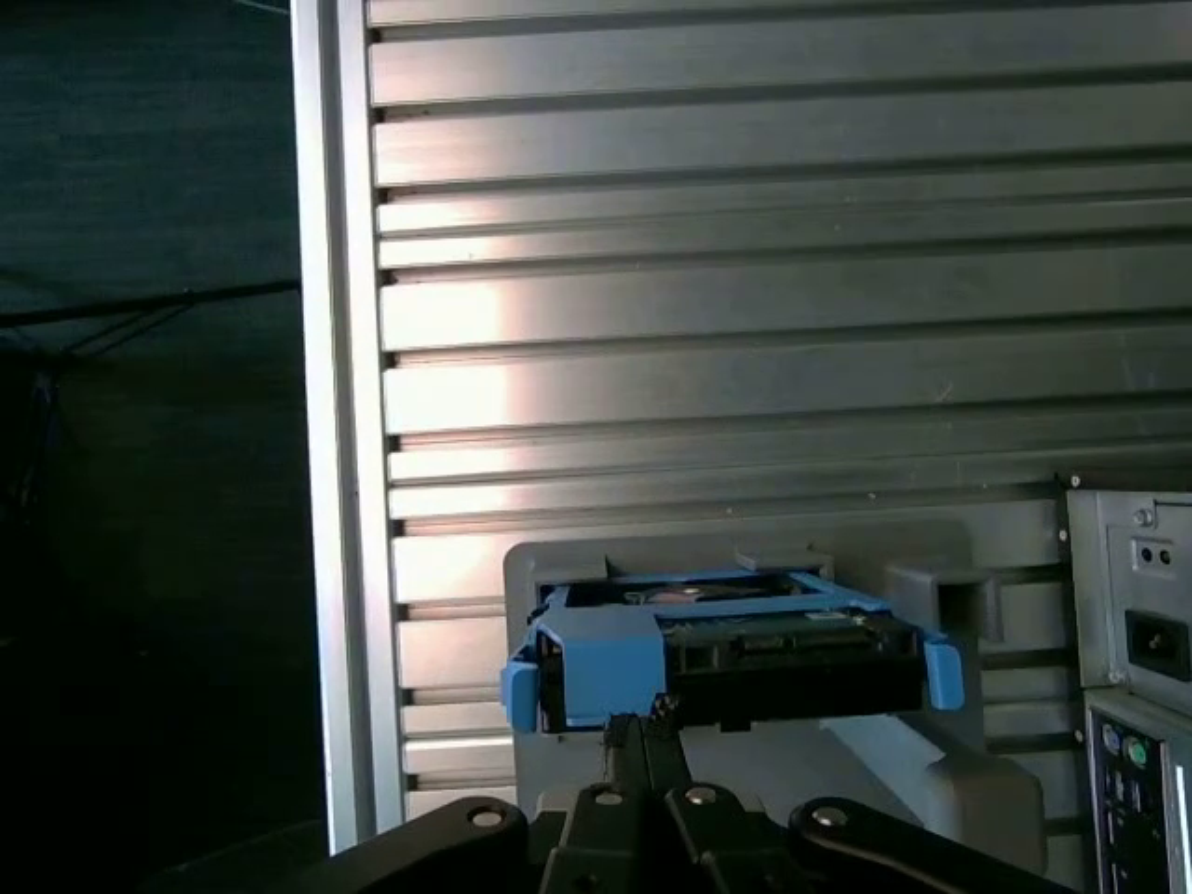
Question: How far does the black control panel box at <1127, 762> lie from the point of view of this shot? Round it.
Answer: 31 cm

